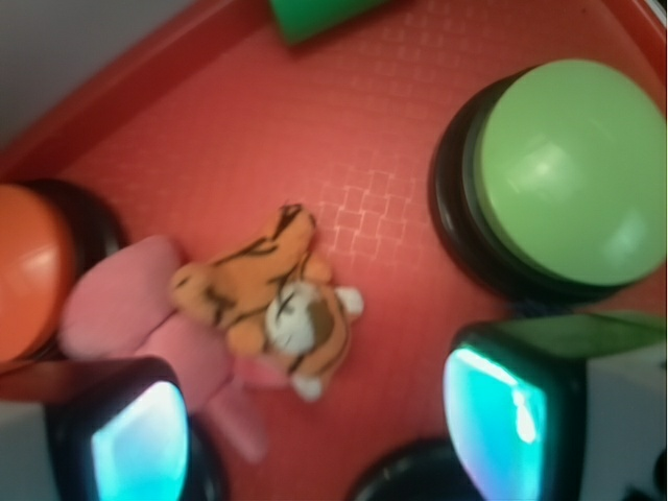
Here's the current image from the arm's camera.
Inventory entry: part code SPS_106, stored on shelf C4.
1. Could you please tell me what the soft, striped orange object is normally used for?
Playing or cuddling
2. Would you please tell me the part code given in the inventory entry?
SPS_106
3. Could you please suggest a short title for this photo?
Plush tiger on a red tray
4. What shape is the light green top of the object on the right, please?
Round and slightly domed
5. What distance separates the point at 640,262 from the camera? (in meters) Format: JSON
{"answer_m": 0.094}
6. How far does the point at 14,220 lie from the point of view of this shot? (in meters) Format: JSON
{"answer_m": 0.121}
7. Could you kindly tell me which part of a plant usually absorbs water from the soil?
The roots
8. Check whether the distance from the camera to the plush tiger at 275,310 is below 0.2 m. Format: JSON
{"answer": true}
